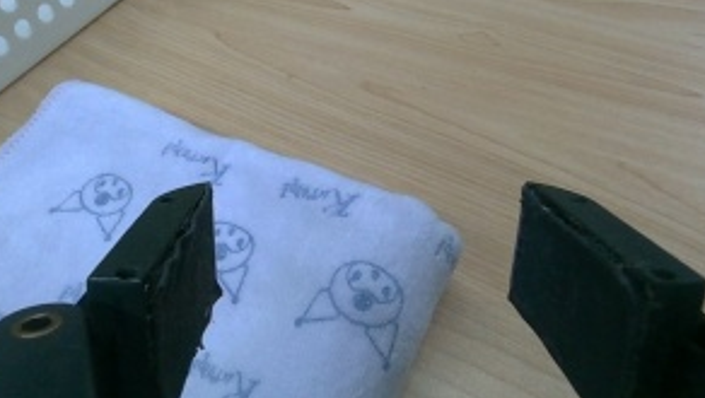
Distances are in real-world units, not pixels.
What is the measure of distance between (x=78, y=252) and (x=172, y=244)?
4.41 inches

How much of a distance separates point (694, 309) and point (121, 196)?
16.7 centimetres

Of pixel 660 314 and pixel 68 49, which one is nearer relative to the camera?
pixel 660 314

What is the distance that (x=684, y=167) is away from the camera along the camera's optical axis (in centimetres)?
21.9

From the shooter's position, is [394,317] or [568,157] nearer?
[394,317]

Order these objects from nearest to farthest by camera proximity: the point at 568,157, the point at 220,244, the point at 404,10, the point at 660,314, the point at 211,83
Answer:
the point at 660,314
the point at 220,244
the point at 568,157
the point at 211,83
the point at 404,10

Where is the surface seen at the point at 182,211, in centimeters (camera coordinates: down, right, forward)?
(0.2, -2.8, 8.6)

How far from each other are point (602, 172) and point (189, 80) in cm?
19.2

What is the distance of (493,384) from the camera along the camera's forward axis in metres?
0.168

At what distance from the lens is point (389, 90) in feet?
0.817

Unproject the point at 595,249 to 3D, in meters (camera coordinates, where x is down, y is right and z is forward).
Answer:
(0.007, 0.035, 0.078)

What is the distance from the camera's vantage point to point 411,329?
5.88 inches

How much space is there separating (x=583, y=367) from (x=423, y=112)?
172 mm

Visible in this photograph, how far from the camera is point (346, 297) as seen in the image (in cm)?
14.3

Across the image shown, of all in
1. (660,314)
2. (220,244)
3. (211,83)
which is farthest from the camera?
(211,83)

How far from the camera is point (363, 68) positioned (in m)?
0.259

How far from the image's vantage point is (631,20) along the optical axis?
0.913 ft

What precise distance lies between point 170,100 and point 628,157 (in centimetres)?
20.6

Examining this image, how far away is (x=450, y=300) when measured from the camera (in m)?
0.185

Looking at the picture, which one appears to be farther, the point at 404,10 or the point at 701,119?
the point at 404,10

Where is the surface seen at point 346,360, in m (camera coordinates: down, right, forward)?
(0.042, -0.002, 0.137)

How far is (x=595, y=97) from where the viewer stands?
0.800 ft

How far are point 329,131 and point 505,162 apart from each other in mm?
76
